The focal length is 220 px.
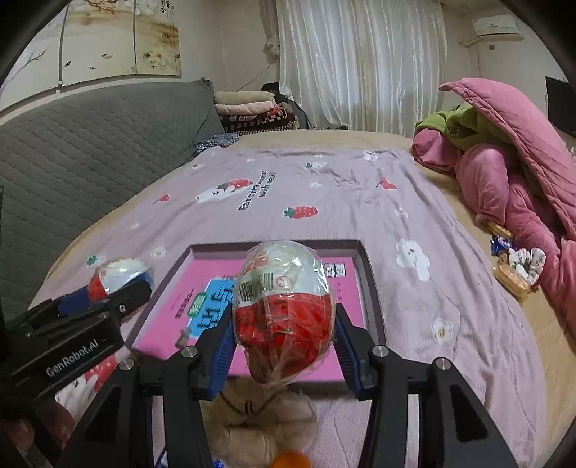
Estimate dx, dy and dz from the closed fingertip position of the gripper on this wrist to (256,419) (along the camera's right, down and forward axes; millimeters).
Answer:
(-24, 92, 4)

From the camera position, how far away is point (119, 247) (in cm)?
43.6

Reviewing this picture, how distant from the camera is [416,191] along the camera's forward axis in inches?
20.15

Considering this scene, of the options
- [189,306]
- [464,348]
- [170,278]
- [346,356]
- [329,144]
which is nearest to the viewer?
[346,356]

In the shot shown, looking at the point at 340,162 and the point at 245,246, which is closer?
the point at 245,246

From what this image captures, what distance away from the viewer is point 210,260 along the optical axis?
0.382 m

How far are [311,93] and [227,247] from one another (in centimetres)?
253.0

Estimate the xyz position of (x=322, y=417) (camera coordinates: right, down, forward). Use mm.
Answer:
(35, 158, 166)

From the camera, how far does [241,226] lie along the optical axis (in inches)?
18.31

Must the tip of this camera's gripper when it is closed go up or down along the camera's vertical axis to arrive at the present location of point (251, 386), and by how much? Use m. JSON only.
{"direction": "down", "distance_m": 0.074}

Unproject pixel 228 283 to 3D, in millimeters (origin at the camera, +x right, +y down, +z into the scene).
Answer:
(-88, 49, 330)

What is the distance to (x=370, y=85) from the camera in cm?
189.4

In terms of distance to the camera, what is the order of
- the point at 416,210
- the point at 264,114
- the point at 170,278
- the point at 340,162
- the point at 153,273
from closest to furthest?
the point at 170,278 → the point at 153,273 → the point at 416,210 → the point at 340,162 → the point at 264,114

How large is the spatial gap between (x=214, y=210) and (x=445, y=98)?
312.2 cm

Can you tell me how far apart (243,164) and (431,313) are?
78.4 centimetres

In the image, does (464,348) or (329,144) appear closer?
(464,348)

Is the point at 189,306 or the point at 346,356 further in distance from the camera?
the point at 189,306

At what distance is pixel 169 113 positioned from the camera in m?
0.981

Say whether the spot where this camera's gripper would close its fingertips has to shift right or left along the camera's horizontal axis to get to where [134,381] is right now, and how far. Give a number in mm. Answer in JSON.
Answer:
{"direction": "left", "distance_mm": 53}

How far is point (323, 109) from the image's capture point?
218.9 cm

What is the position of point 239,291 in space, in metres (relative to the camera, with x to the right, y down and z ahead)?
(-0.021, 0.018, 0.098)

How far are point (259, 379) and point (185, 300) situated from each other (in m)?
0.257

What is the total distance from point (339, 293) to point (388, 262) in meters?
0.109

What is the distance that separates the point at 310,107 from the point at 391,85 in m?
1.062

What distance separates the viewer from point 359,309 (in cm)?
25.9

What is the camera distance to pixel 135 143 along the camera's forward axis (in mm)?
764

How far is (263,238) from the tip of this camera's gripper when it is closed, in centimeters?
30.5
